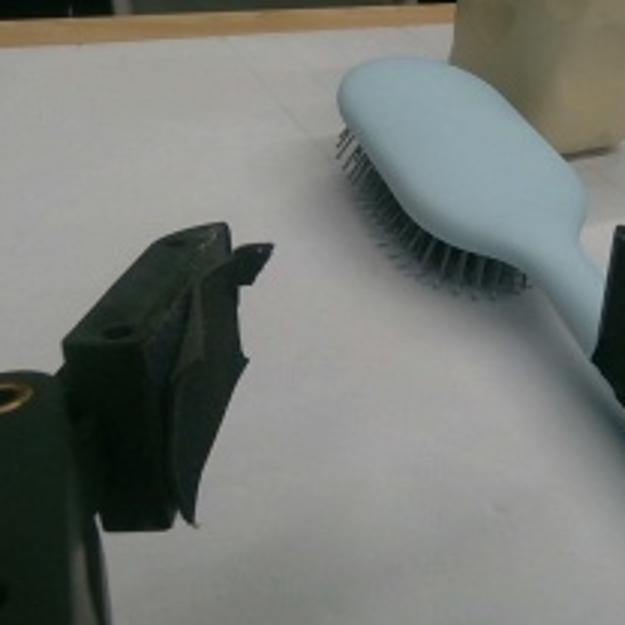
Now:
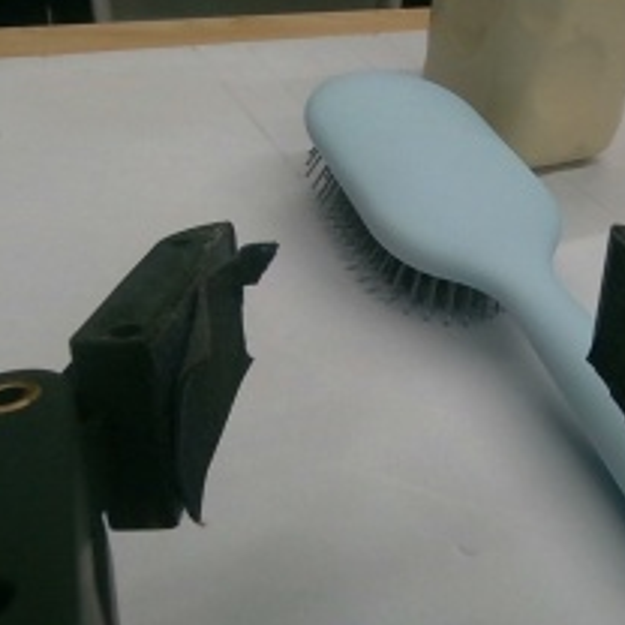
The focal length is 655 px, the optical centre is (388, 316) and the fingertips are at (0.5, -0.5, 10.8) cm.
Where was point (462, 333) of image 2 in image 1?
[491, 307]
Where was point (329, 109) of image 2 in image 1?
[360, 93]
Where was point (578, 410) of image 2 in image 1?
[603, 385]
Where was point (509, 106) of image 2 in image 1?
[535, 92]
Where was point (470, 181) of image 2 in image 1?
[499, 161]
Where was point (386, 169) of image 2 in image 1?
[418, 148]
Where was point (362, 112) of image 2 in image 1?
[392, 96]
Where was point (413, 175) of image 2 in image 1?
[444, 154]
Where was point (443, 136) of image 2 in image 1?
[472, 118]
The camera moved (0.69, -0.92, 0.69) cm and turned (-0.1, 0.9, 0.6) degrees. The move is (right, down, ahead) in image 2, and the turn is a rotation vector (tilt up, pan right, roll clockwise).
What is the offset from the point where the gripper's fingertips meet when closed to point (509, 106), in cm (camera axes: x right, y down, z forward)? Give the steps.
Match in image 1: (535, 92)
Lens distortion: small
With the camera's turn undone = (535, 92) rotated by (0.1, -0.9, -0.6) degrees = (522, 90)
Shift in y = 90 − 106 = -16 px
Pixels from centre = 90 − 316 = -226 px
Depth = (focal length × move down − pixels from centre × move ahead) ÷ shift = (655 × (-0.92) − (-226) × 0.69) ÷ (-16) = (-602.6 − (-155.94)) ÷ (-16) = -446.66 ÷ (-16) = 27.9 cm
Right of the camera = (x − centre x) × depth ÷ focal length = (509 − 388) × 27.9 ÷ 655 = 5.2 cm
Down from the camera = (y − centre y) × depth ÷ focal length = (106 − 316) × 27.9 ÷ 655 = -8.9 cm
Offset = (right, down, depth) − fingertips = (5.2, -8.9, 27.9) − (0.5, -0.5, 10.8) = (4.7, -8.4, 17.1) cm
Would closing now pinch that exact spot? no
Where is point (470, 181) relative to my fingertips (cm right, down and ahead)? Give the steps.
Match in image 1: (499, 161)
Lens distortion: small
With the camera's turn undone = (499, 161) rotated by (0.1, -0.9, -0.6) degrees = (487, 159)
Shift in y = 159 − 181 = -22 px
Pixels from centre = 159 − 316 = -157 px
Depth = (focal length × move down − pixels from centre × move ahead) ÷ shift = (655 × (-0.92) − (-157) × 0.69) ÷ (-22) = (-602.6 − (-108.33)) ÷ (-22) = -494.27 ÷ (-22) = 22.5 cm
Right of the camera = (x − centre x) × depth ÷ focal length = (470 − 388) × 22.5 ÷ 655 = 2.8 cm
Down from the camera = (y − centre y) × depth ÷ focal length = (181 − 316) × 22.5 ÷ 655 = -4.6 cm
Offset = (right, down, depth) − fingertips = (2.8, -4.6, 22.5) − (0.5, -0.5, 10.8) = (2.3, -4.1, 11.7) cm
Would closing now pinch that exact spot? no
